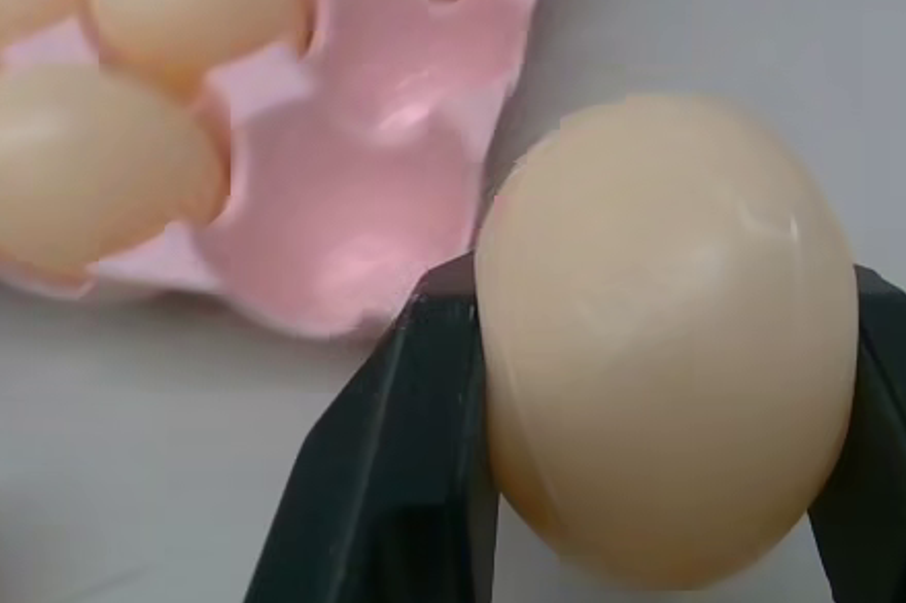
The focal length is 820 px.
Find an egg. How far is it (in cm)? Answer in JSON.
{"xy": [668, 285], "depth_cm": 6.9}
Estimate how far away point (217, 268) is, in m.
0.129
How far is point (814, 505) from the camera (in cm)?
8.0
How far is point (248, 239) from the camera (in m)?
0.144
